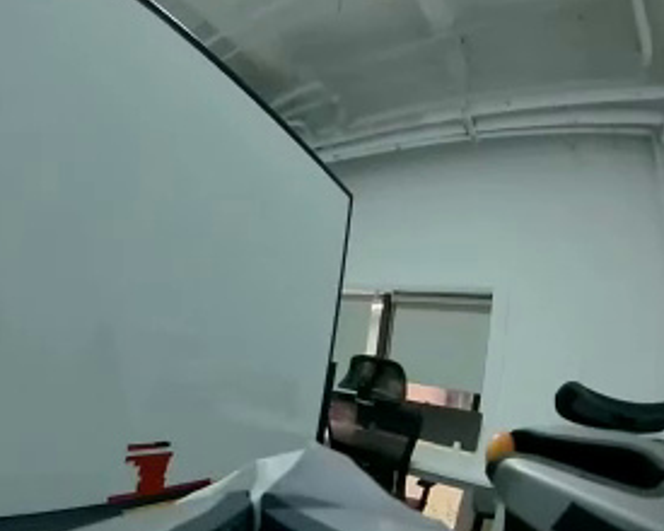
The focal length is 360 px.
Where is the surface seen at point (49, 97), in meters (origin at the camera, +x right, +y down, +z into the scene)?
(-0.378, -0.254, 0.399)

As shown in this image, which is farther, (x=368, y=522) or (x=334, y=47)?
(x=334, y=47)

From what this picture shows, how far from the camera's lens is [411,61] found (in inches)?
115.67

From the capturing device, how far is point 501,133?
2.564 metres

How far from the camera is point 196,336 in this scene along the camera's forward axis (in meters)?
0.642

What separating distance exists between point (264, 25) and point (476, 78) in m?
1.752

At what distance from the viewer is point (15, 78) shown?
0.354 metres

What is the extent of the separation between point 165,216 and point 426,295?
2.405m

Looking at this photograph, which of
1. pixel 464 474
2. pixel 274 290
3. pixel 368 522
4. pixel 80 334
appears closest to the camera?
pixel 368 522

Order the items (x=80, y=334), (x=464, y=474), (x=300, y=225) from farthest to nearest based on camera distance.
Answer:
(x=464, y=474) → (x=300, y=225) → (x=80, y=334)

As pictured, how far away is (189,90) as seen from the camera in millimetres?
642

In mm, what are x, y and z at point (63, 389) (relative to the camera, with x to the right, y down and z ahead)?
(-372, 170, 401)

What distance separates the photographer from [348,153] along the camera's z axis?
9.885ft

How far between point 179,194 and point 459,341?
236.7 centimetres

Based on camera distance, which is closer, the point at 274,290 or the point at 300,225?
the point at 274,290

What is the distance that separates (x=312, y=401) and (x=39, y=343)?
815mm

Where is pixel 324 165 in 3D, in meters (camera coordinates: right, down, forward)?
(-0.017, -0.308, 1.124)

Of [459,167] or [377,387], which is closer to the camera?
[377,387]

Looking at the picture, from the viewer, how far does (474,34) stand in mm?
2632

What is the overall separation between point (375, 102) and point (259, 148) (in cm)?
270.7

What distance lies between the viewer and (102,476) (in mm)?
438

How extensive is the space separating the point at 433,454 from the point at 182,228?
1.935 metres

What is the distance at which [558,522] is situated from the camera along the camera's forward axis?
13.1 centimetres
